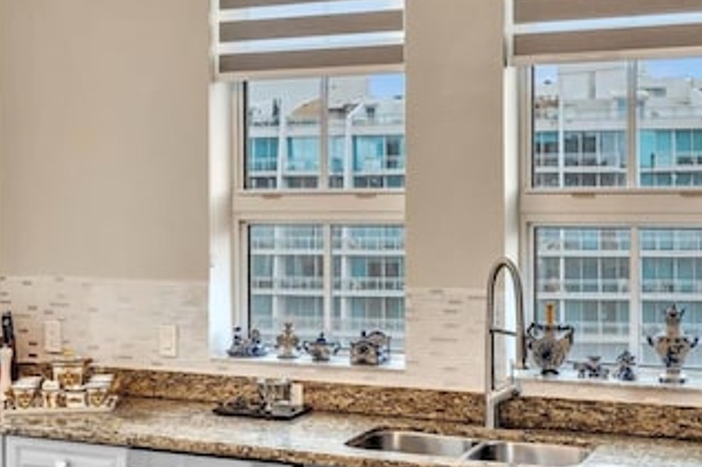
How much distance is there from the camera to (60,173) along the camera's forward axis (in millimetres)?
4281

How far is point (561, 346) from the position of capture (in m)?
3.61

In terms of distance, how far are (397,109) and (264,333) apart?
948mm

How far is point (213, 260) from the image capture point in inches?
160

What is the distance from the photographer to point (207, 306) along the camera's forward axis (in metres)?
4.06

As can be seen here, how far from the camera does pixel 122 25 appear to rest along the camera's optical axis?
13.7ft

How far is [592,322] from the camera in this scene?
12.2 ft

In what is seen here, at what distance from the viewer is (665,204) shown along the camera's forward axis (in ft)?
11.7

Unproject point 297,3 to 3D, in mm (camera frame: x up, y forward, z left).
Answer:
(796, 3924, 184)

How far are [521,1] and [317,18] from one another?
27.9 inches

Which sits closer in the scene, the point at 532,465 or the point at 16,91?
the point at 532,465

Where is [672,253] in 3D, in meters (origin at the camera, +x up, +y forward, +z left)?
(-0.06, 3.60, -1.00)

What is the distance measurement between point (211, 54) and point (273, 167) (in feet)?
1.52

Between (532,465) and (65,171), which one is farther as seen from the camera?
(65,171)

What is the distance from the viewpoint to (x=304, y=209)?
4.05m

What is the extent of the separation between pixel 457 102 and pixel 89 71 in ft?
4.72

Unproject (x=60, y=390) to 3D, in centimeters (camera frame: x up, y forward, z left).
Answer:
(-53, 383, 98)

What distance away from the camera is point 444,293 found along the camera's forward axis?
370cm

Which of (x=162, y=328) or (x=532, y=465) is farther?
(x=162, y=328)

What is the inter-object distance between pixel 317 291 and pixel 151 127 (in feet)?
2.78

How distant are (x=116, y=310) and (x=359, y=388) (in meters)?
1.00
